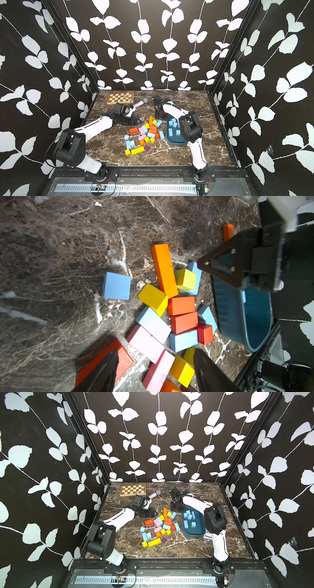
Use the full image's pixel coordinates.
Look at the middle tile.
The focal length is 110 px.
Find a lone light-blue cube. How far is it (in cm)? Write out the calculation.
Position in the image: (116, 286)
Endpoints: (103, 284), (130, 287)
Size in the image = √((130 - 103)² + (287 - 284)²) = 27 px
True size ≈ 3.2 cm
Depth = focal length × true size / size in the image = 110 × 3.2 / 27 = 13.0 cm
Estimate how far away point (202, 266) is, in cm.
16.8
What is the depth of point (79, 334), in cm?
13.8
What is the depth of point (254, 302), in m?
0.329
